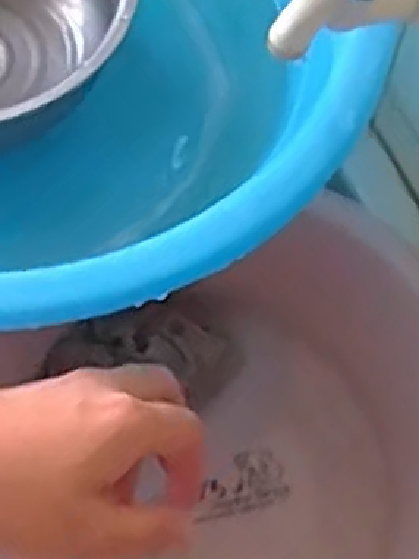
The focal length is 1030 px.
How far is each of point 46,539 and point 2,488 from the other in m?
0.029

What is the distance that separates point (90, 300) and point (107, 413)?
5.5 centimetres

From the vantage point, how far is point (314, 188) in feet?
1.622

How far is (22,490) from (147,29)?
37.8 cm

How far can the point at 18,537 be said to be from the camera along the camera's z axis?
0.407 m

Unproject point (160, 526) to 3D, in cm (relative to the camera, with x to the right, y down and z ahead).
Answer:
(-2.1, 10.4, 44.5)

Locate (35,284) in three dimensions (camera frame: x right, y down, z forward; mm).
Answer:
(-77, 2, 455)

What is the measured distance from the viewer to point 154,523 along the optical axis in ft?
1.450

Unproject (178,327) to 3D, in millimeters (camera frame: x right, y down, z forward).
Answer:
(-21, 31, 692)

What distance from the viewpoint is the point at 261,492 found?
2.262ft

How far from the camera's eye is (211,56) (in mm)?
661

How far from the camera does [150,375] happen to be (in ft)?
1.597

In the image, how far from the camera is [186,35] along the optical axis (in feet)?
2.208

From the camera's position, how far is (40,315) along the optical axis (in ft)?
1.493

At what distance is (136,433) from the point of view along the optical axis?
0.434 metres

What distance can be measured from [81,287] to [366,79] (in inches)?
7.17

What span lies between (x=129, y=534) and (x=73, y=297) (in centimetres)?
10.4
